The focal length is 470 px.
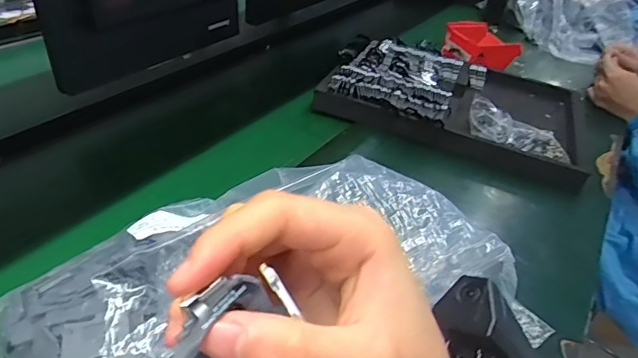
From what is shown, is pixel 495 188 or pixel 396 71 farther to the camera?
pixel 396 71

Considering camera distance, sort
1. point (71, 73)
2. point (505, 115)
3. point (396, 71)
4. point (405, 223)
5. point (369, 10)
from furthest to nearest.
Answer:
1. point (369, 10)
2. point (396, 71)
3. point (505, 115)
4. point (71, 73)
5. point (405, 223)

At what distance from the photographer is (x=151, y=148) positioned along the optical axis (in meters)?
0.89

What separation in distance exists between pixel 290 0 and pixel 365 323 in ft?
3.01

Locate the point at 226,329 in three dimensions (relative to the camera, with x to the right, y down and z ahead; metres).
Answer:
(-0.025, 0.041, 0.128)

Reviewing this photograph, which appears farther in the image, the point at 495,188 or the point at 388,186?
the point at 495,188

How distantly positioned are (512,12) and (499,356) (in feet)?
3.67

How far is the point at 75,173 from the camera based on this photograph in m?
0.89

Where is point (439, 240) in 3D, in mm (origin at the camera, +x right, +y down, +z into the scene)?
(75, 39, 293)

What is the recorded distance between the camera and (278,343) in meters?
0.13

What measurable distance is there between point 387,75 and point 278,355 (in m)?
0.72

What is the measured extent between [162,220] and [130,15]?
40.1 cm

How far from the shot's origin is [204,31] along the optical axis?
2.716 feet

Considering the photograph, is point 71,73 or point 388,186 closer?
point 388,186

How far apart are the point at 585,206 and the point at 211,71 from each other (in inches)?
26.94

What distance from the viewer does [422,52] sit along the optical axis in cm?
88.4

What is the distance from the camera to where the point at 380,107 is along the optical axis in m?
0.71

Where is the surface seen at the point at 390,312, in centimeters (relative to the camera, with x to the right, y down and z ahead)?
(2.3, 4.3, 15.2)

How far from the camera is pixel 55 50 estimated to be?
619 mm

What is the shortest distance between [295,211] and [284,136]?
1.816ft

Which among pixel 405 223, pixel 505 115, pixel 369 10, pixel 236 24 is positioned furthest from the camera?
pixel 369 10

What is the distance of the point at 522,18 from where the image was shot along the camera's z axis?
43.69 inches

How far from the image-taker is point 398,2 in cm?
139.9
